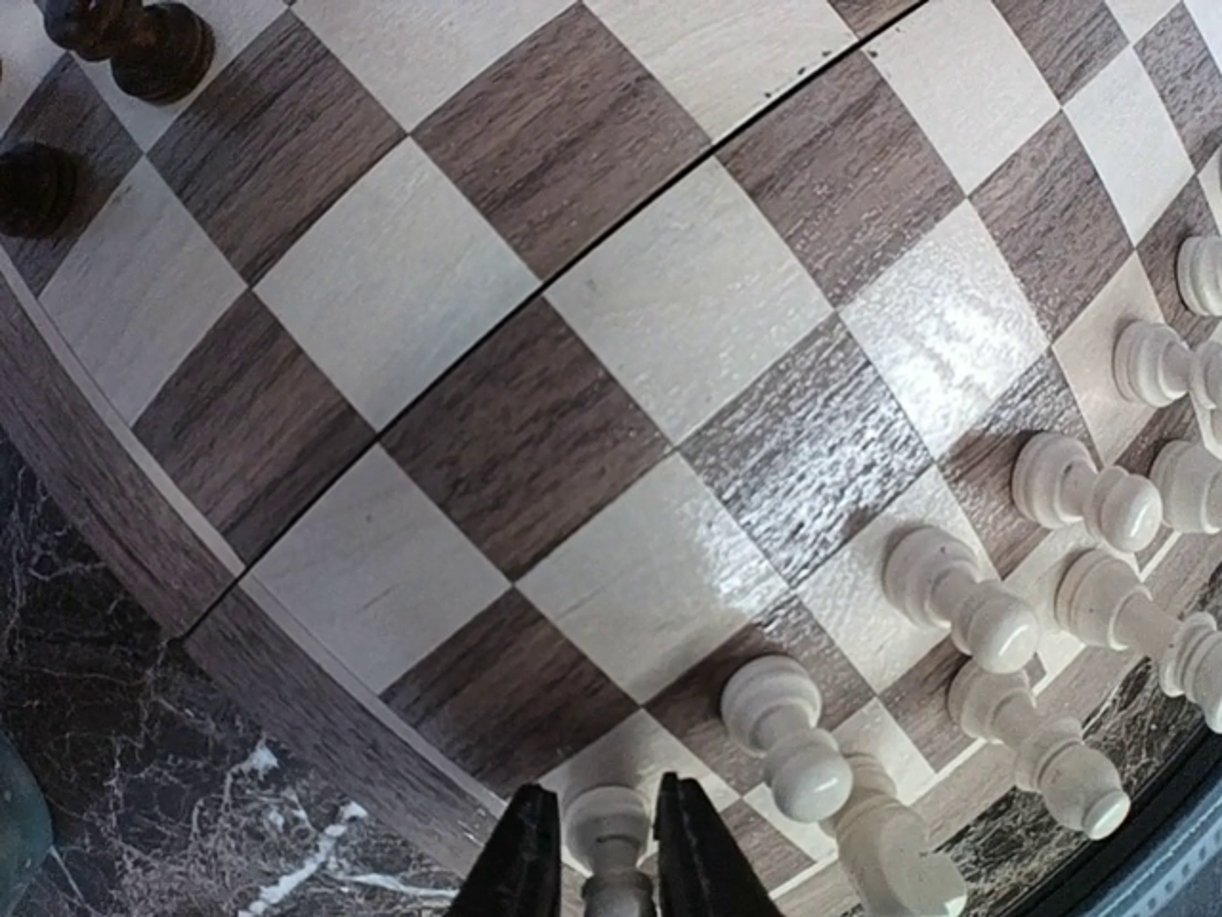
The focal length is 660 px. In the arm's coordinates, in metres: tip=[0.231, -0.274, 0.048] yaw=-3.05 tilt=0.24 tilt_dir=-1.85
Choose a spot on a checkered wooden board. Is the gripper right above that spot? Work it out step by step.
Checkered wooden board: at (554, 339)
Where the gripper would land: (610, 808)
Error right in the image: about -0.006 m
Error up in the image: about 0.070 m
Image right, in the arm's axes = (cos(yaw), sin(yaw)) = (cos(-3.05), sin(-3.05)) = (-0.996, -0.091)
Image up, in the arm's axes = (-sin(yaw), cos(yaw)) = (0.091, -0.996)
Move = error right * image right + error up * image up = -0.006 * (-0.996, -0.091) + 0.070 * (0.091, -0.996) = (0.012, -0.069) m
New position = tip + move = (0.231, -0.274) + (0.012, -0.069) = (0.243, -0.343) m
Distance to move = sqrt(0.012^2 + (-0.069)^2) = 0.070 m
Lined up (within 0.02 m)? 0.070 >= 0.02, so no
